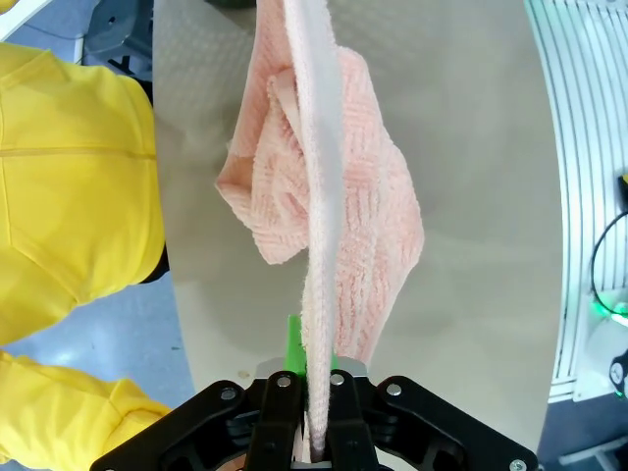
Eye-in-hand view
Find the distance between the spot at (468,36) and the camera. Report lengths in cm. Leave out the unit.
40.5

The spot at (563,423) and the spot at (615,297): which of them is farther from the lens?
spot at (563,423)

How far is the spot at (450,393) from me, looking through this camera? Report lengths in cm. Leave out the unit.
47.9

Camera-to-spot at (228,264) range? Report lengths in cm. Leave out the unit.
51.8

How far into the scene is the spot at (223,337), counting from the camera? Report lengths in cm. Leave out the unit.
53.8

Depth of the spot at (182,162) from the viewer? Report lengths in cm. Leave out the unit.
51.2

